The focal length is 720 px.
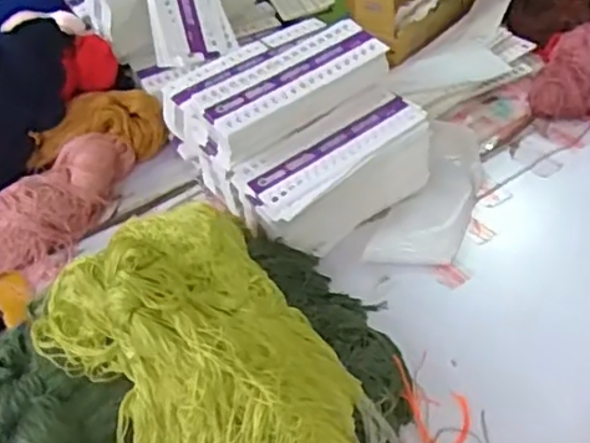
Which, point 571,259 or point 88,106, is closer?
point 571,259

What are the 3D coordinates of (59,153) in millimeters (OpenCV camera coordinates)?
(-320, -91, 974)

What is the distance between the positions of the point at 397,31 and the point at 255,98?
1.079ft

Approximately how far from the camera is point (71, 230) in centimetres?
91.3

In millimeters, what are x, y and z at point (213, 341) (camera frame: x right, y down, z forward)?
(-73, 107, 633)

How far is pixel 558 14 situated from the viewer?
1.16 metres

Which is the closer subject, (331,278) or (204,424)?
(204,424)

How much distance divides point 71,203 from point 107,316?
0.975ft

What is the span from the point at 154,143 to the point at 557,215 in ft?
1.82

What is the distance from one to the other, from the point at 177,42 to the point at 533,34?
0.57 metres

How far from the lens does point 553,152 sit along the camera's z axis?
1029 millimetres

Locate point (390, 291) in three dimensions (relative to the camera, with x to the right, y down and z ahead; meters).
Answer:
(0.115, 0.086, 0.873)

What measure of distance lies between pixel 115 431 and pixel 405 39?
2.439ft

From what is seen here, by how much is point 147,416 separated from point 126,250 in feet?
0.50

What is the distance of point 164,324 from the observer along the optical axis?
25.17 inches

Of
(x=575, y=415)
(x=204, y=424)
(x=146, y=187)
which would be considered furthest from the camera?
(x=146, y=187)

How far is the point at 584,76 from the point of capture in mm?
1044

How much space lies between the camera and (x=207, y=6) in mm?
1013

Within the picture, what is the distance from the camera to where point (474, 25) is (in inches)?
46.33

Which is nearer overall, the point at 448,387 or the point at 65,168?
the point at 448,387

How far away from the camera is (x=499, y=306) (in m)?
0.84

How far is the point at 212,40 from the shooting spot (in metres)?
1.00

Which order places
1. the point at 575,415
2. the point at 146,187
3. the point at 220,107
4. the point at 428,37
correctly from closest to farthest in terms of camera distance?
the point at 575,415 < the point at 220,107 < the point at 146,187 < the point at 428,37
